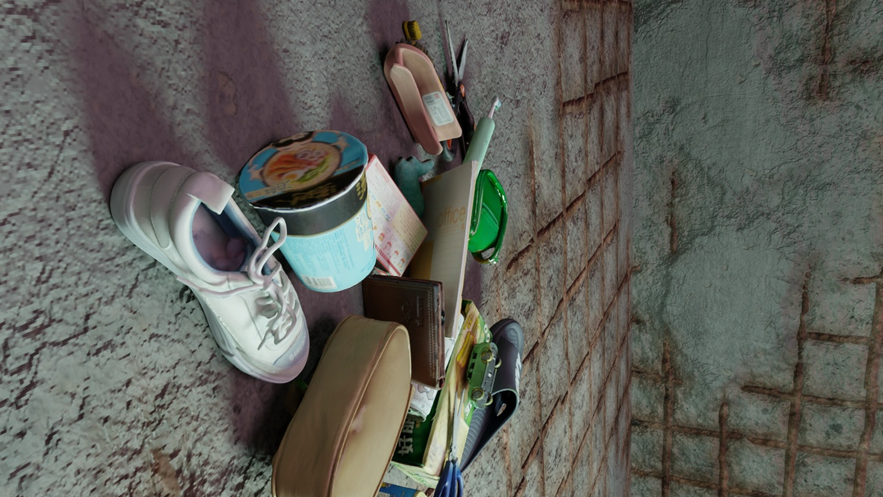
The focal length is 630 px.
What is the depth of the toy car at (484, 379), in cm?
86.4
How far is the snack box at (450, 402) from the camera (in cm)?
87.7
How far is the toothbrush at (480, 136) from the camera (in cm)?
93.4
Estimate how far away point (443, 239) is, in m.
0.77
